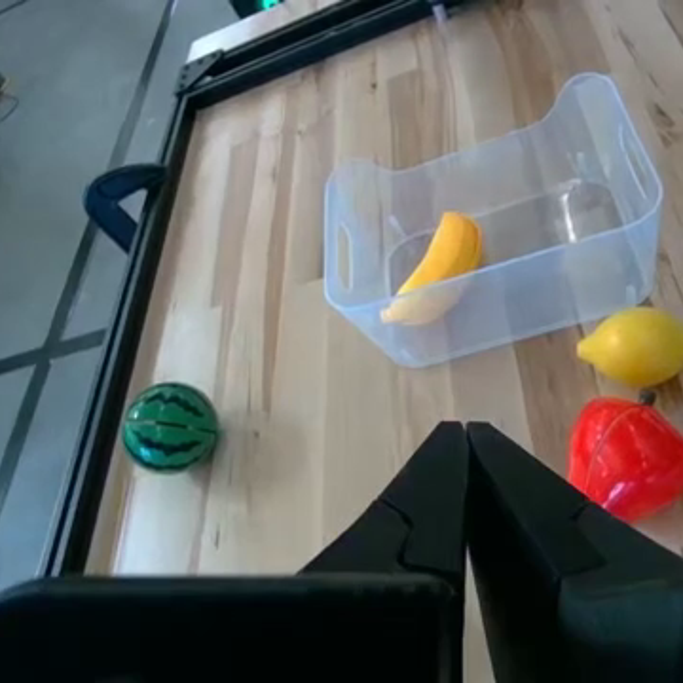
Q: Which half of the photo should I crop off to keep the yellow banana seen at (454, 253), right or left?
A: left
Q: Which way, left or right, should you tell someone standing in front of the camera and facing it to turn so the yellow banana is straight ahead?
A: left
